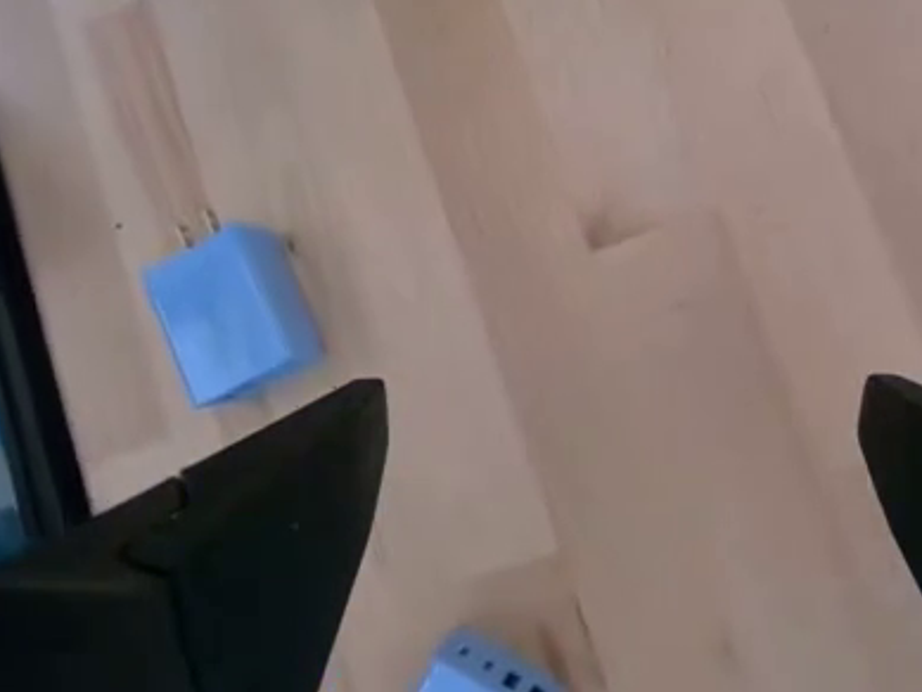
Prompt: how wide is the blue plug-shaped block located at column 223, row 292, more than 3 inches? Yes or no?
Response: no

